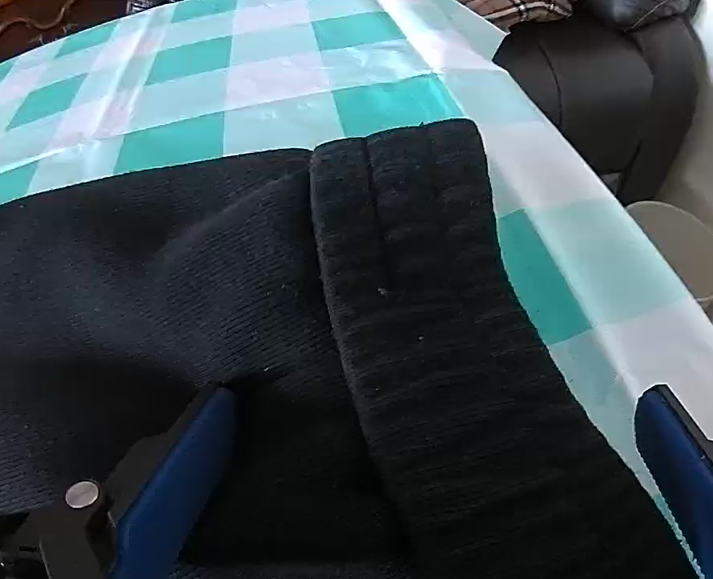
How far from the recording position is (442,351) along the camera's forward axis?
0.11 metres

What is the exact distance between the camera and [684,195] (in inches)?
31.63

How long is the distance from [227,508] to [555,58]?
69.2cm

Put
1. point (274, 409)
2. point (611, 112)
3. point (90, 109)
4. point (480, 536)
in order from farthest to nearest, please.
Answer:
point (611, 112), point (90, 109), point (274, 409), point (480, 536)

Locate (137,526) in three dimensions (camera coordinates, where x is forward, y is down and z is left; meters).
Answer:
(0.070, 0.039, 0.038)

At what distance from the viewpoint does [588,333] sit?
15.4 cm

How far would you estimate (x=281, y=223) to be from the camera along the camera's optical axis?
132mm

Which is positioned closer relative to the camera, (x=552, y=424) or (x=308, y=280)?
(x=552, y=424)

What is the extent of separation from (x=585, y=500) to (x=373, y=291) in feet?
0.22

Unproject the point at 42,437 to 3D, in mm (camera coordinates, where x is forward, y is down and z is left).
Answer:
(116, 42, 91)

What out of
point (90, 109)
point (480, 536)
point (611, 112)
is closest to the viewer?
point (480, 536)

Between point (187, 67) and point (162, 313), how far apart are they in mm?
226

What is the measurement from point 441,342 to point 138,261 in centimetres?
9.4

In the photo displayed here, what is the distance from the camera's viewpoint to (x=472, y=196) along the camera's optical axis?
0.415ft

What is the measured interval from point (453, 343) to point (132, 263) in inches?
3.88

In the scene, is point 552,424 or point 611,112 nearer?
point 552,424

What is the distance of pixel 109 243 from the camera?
145 mm

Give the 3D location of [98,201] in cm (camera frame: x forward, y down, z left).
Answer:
(15.2, -2.8, 9.0)

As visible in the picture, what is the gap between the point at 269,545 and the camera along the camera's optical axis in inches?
3.92

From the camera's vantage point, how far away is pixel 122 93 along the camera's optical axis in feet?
0.92

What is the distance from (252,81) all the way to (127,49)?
0.15 metres

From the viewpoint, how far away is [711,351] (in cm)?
14.4

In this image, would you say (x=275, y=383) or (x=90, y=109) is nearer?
(x=275, y=383)
